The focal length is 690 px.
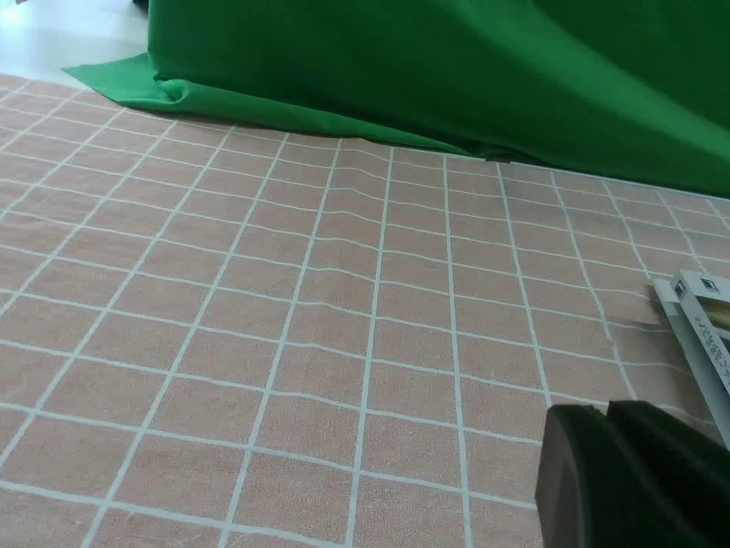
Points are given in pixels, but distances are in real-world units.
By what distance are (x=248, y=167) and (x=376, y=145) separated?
0.137 meters

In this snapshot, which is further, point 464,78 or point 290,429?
point 464,78

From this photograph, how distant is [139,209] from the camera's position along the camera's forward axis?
496 millimetres

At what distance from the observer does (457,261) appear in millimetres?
505

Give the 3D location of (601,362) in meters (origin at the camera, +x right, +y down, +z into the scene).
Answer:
(0.147, 0.055, 0.432)

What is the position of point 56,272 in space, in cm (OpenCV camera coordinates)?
(-19.1, -0.1, 42.1)

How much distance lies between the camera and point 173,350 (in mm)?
380

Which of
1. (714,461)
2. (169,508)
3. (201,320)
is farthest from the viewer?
(201,320)

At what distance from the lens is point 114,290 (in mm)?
415

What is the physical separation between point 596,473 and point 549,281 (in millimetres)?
417

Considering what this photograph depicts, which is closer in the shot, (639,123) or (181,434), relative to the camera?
(181,434)

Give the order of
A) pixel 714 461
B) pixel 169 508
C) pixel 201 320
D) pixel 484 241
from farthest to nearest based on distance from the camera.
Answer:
pixel 484 241, pixel 201 320, pixel 169 508, pixel 714 461

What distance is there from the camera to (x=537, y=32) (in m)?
0.616

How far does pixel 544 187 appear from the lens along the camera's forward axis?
2.065 feet

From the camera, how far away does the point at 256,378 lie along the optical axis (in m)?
0.371

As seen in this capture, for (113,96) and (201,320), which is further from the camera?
(113,96)

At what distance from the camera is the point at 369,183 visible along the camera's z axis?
58.8cm

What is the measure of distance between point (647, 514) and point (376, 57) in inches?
23.06

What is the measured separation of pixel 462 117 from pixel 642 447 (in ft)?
1.887

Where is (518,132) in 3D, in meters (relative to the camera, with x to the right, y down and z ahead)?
(0.144, -0.132, 0.650)

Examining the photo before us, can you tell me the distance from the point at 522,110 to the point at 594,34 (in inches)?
3.37

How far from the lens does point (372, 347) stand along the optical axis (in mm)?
408

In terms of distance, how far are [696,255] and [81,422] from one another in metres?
0.478
